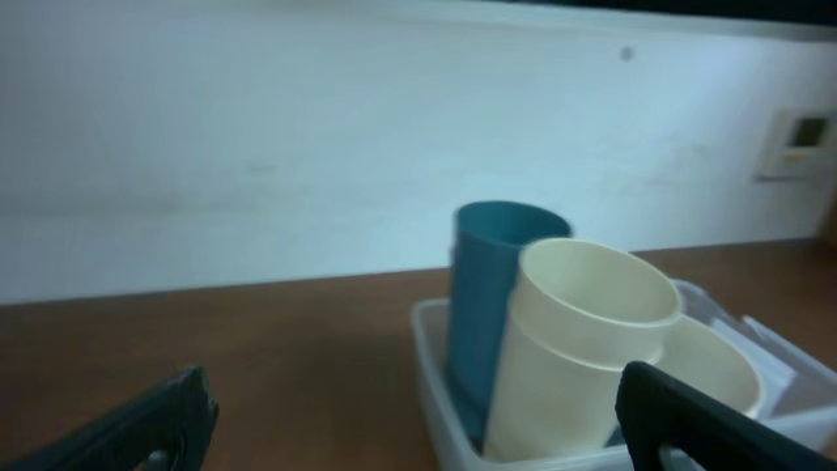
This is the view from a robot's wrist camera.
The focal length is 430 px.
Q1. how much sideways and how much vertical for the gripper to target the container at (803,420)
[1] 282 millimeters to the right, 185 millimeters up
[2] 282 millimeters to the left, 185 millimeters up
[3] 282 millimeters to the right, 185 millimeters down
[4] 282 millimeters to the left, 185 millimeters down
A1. 3

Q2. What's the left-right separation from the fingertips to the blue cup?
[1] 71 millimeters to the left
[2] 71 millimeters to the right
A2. 2

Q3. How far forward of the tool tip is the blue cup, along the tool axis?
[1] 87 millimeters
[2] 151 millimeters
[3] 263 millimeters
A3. 3

